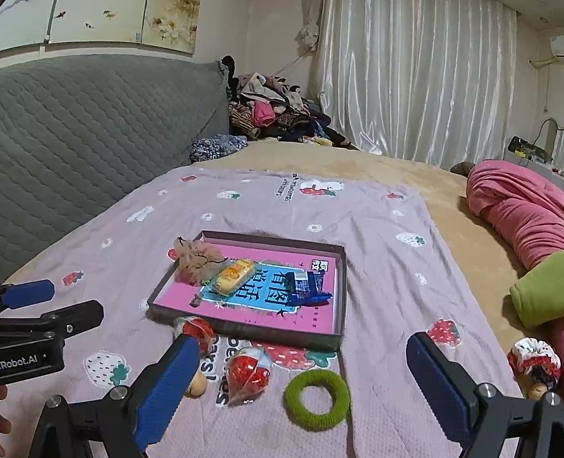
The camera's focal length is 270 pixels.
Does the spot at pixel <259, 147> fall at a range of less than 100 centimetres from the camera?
No

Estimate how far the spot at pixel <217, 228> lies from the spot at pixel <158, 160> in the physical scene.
Around 69.5 centimetres

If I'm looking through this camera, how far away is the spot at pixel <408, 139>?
Around 236.9 centimetres

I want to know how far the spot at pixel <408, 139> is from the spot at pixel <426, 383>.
Around 277.4 centimetres

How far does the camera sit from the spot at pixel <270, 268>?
Around 49.7 centimetres

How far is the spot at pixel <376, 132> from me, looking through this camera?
Around 236.5 centimetres

